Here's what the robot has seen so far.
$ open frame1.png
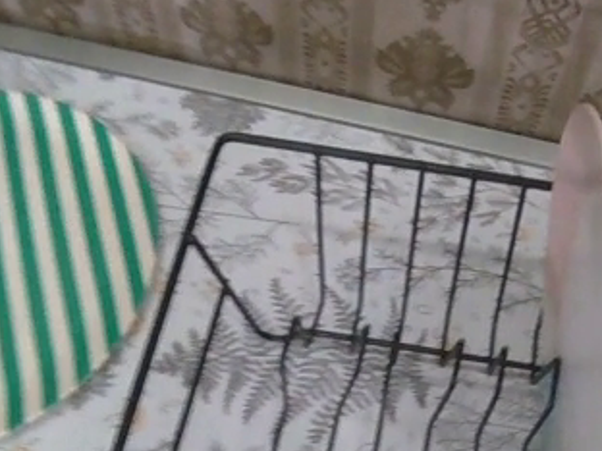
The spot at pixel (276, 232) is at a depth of 18.9 inches.
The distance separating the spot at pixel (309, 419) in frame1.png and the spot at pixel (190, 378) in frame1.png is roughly 2.8 inches.
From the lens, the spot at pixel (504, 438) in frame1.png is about 15.8 inches away.
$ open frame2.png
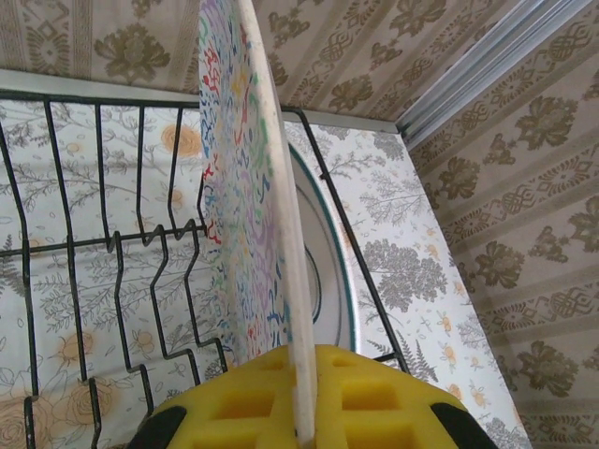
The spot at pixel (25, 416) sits 9.0 inches from the camera.
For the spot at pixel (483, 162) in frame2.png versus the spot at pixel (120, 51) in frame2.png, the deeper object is the spot at pixel (483, 162) in frame2.png.
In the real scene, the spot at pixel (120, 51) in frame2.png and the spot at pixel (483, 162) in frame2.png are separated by 18.8 inches, point to point.
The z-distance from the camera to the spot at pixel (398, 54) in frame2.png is 18.4 inches.
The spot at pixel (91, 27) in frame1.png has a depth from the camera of 23.3 inches.
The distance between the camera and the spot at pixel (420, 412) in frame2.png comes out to 2.4 inches.
